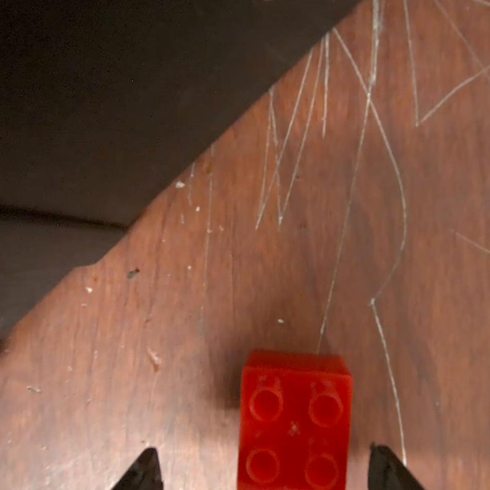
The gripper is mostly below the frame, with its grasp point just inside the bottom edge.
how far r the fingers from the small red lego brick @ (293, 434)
around 1.0cm

